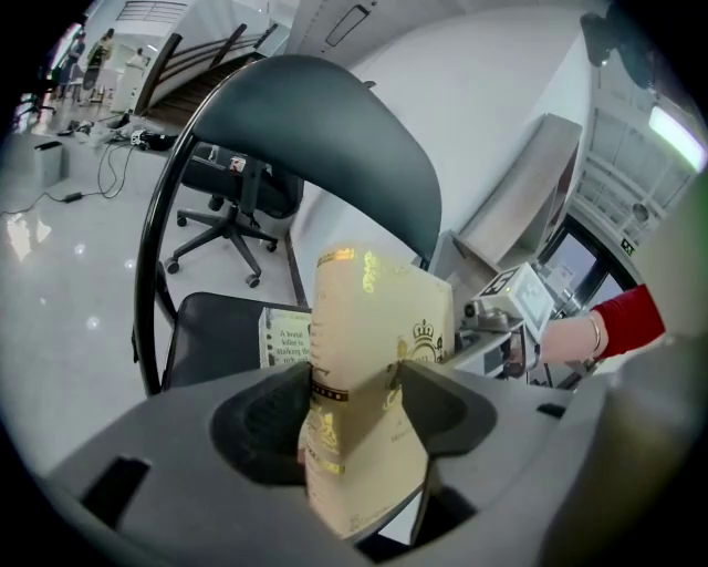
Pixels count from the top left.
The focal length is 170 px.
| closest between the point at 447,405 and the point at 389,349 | the point at 447,405 |
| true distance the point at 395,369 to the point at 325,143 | 24.9cm |
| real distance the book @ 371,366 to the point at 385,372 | 1.2cm |
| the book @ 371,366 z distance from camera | 9.3cm |
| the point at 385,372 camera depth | 9.7cm |
